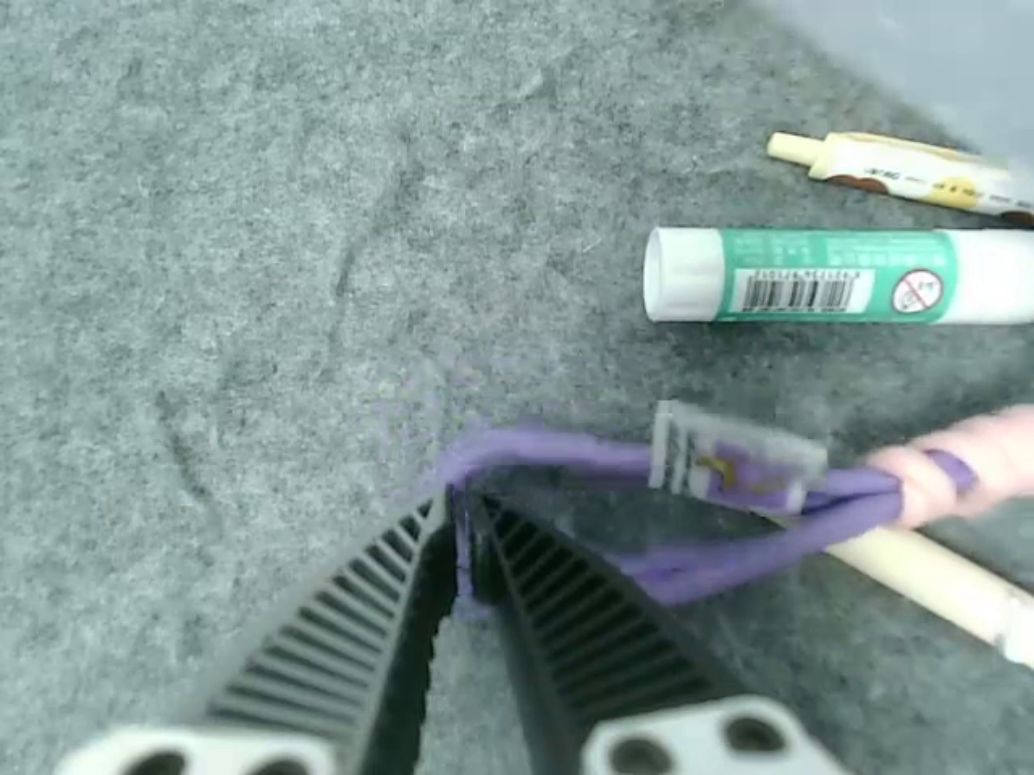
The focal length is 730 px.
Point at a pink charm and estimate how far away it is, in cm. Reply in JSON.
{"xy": [987, 462], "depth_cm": 13.8}
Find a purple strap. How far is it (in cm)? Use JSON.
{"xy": [548, 462], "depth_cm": 15.5}
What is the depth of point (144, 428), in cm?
16.2
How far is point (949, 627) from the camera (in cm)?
14.6
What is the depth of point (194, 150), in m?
0.180
